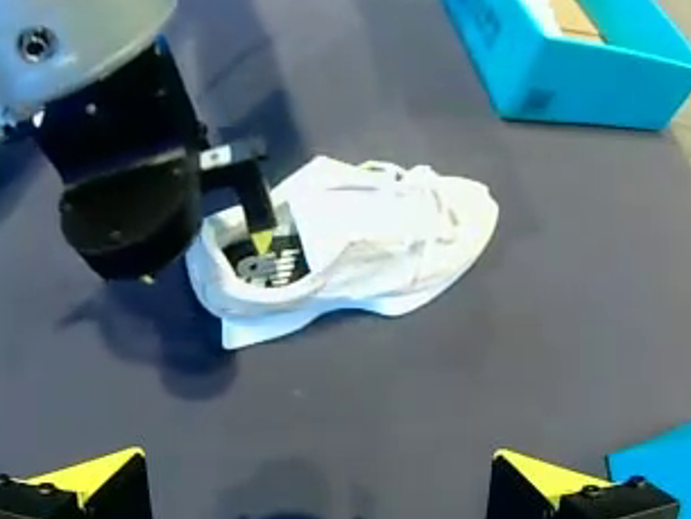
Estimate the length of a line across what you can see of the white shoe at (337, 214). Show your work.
True size ≈ 12.3 cm
Opposite edges: (326, 158), (356, 307)
Size in pixels = √((356 - 326)² + (307 - 158)²) = 152 px
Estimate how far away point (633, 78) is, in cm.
46.6
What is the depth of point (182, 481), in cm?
36.3
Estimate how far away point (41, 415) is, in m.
0.374
